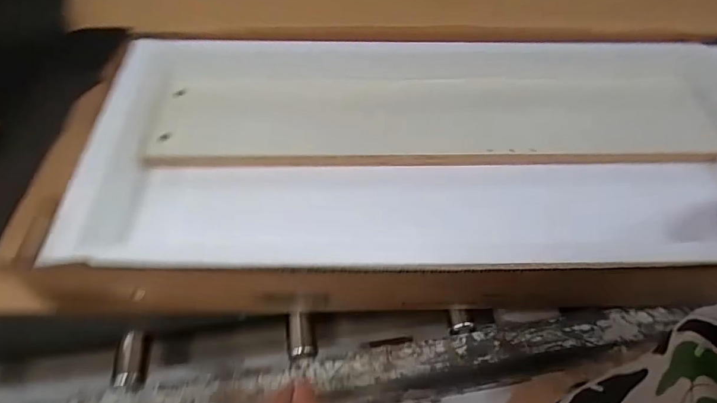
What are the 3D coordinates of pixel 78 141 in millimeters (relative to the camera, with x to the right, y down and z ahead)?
(-393, -84, 642)

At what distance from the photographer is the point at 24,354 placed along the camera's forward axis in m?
0.639

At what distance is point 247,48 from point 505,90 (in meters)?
0.413

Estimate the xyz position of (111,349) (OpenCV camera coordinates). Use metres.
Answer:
(-0.351, 0.211, 0.650)

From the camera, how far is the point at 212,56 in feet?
2.310

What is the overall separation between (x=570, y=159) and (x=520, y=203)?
0.098 meters

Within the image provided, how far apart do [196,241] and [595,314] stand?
54.4cm

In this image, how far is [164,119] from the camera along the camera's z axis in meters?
0.673

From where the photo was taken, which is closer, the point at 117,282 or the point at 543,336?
the point at 117,282

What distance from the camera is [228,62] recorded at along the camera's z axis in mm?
700

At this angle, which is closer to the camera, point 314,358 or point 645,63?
point 314,358

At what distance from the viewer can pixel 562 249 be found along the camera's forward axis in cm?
64.6

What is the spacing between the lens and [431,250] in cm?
66.7

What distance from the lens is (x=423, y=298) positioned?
506mm

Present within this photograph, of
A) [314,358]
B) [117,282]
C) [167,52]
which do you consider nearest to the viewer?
[117,282]

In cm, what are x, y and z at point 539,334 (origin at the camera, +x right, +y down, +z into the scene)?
(22.1, 16.2, 54.0)

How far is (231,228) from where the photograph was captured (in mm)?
651

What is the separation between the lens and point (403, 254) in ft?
2.209

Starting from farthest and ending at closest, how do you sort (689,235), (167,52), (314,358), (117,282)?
(167,52) → (689,235) → (314,358) → (117,282)

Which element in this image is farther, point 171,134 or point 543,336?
point 171,134

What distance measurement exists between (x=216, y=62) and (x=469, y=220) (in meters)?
0.458

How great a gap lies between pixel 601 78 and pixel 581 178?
0.185 metres

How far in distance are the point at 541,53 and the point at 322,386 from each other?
23.08 inches
